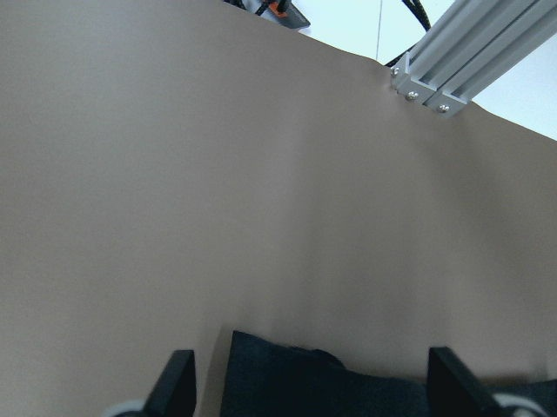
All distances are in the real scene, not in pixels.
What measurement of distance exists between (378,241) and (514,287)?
0.13 metres

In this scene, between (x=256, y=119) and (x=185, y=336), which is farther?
(x=256, y=119)

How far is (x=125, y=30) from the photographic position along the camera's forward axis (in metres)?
0.31

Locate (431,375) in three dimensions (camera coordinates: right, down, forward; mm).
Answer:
(52, 56, 138)

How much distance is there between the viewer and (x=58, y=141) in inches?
10.11

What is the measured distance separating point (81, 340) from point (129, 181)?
0.10 meters

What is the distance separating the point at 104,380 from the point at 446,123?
0.35 metres

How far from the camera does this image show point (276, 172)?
0.997 ft

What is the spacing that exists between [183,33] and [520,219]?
341 mm

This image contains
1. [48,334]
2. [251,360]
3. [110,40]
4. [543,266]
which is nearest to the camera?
[48,334]

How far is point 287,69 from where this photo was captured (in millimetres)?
347

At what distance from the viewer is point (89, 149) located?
0.26 m

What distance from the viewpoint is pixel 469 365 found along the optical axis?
0.955 ft

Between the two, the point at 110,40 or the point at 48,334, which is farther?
the point at 110,40

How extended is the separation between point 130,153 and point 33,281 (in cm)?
9.9

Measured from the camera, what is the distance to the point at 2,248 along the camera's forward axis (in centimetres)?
21.9

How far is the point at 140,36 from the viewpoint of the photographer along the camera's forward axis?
0.31 meters

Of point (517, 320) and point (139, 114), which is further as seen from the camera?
point (517, 320)

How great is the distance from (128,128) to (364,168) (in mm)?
184

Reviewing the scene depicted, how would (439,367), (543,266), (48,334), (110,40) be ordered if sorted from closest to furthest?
1. (439,367)
2. (48,334)
3. (110,40)
4. (543,266)

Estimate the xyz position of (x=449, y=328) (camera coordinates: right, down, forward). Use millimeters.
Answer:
(126, 87, 298)

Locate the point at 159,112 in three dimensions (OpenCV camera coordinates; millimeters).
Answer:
(-86, -71, 291)

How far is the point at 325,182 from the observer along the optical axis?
1.037 ft
